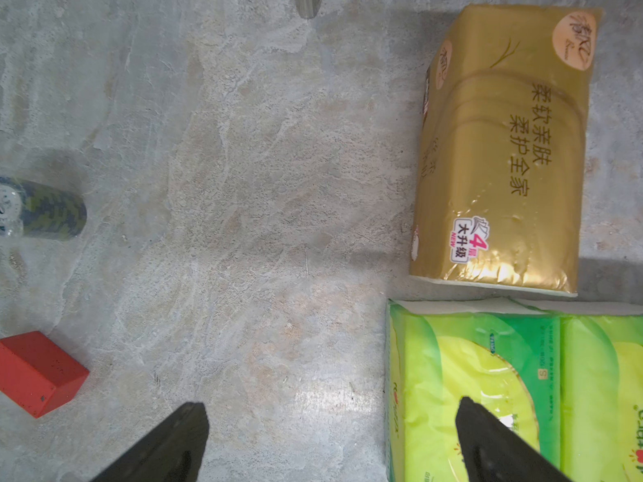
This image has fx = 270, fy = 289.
> Which of the gold-brown tissue pack or the red block at 29,368 does not have the other one to its left, from the camera's view?
the red block
> Hand placement for shoving the gold-brown tissue pack toward the gripper: right or left side of it, from the camera's view?
right
> If the centre marker had to be moved to sit on the red block at 29,368, should the marker go right or left?
left
